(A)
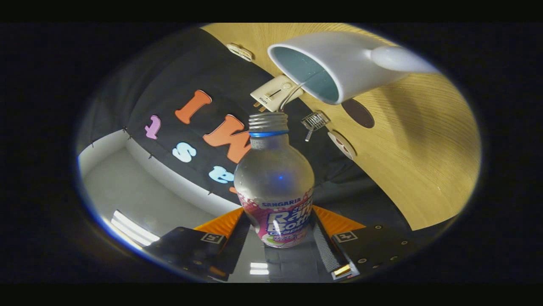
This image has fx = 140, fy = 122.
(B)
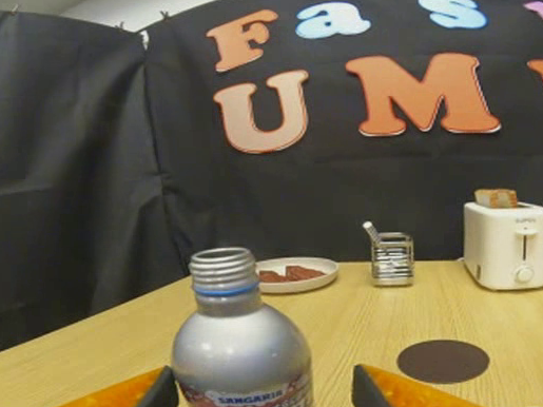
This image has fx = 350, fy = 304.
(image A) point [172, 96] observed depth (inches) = 24.8
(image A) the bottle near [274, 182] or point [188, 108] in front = bottle near [274, 182]
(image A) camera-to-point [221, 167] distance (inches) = 42.1
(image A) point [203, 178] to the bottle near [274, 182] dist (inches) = 48.0
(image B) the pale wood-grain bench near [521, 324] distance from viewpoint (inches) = 13.5
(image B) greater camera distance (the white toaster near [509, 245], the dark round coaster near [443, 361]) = white toaster
